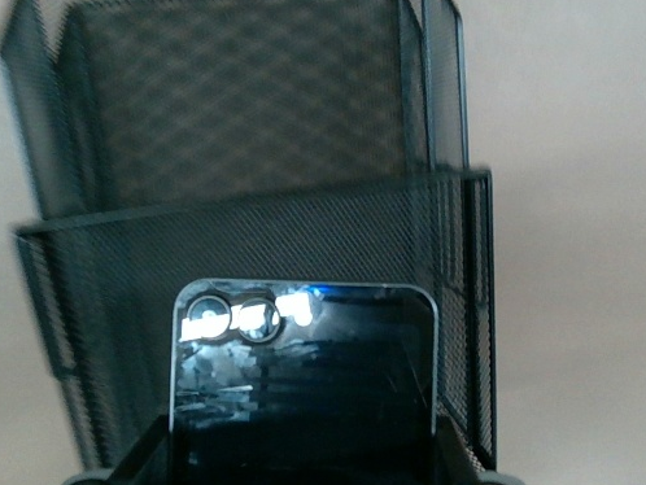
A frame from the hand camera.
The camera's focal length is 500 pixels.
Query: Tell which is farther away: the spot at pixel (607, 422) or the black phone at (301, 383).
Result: The spot at pixel (607, 422).
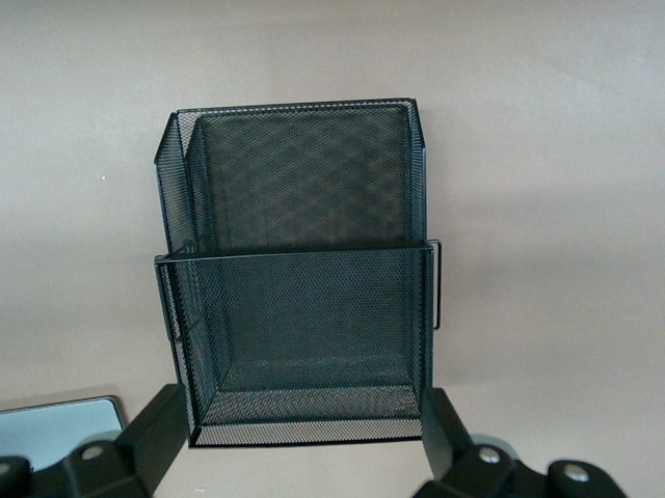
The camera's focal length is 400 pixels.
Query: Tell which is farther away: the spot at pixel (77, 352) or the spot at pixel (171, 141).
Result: The spot at pixel (77, 352).
